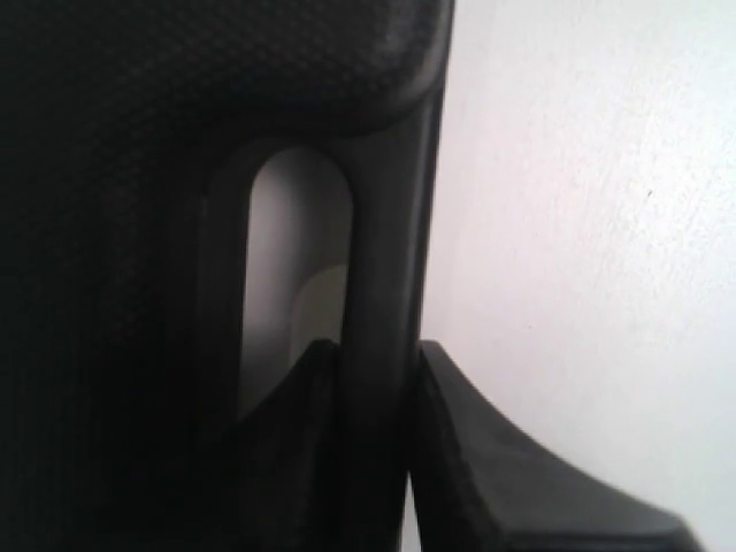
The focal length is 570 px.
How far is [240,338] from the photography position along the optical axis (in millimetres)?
132

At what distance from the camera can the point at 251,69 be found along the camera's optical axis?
79 mm

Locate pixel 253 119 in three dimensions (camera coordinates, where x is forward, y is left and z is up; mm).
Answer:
(84, 17, 20)

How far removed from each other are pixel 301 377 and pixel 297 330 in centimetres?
4.0

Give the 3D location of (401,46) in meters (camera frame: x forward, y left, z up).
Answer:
(0.079, -0.005, 0.029)

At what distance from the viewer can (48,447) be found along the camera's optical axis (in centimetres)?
8.9

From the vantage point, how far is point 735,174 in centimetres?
12.8

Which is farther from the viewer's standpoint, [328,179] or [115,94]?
[328,179]

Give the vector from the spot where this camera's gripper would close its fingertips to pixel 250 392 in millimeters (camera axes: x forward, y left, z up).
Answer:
(18, 30, 0)

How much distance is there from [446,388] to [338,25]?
0.058 metres

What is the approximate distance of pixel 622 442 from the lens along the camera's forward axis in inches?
5.41

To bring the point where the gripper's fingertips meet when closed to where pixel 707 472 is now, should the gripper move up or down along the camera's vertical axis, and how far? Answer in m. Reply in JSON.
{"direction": "down", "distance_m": 0.019}

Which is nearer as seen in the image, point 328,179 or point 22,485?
point 22,485

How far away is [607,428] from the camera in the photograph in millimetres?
137

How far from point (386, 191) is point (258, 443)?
0.139 feet

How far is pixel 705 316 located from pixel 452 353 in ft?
0.192

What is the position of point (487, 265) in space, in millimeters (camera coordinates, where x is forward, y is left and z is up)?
(134, -28, -3)

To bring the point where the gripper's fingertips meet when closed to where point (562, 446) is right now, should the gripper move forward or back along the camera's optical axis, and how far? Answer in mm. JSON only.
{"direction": "forward", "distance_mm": 18}

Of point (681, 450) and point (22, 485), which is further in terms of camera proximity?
point (681, 450)

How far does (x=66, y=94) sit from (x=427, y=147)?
5.3cm

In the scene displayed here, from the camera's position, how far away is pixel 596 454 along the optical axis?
0.453 feet

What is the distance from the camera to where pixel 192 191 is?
0.094 meters

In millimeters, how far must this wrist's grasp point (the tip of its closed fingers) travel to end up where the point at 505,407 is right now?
37

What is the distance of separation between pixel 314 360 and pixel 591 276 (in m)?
0.070

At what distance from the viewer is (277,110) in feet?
0.270
